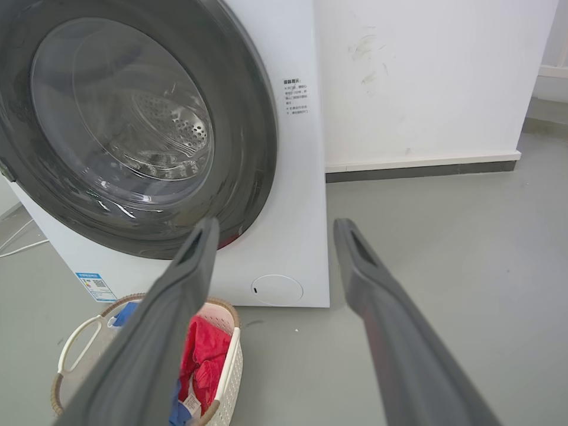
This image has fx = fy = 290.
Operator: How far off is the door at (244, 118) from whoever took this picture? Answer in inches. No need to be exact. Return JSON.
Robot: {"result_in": 15}
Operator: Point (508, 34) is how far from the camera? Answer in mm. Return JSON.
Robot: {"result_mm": 819}
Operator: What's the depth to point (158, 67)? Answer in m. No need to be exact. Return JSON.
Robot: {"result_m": 0.41}
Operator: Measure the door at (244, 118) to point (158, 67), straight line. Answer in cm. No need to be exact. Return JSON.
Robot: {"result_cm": 16}
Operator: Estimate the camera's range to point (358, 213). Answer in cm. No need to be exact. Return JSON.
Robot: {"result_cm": 97}
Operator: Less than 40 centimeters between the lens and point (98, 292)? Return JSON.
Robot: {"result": false}
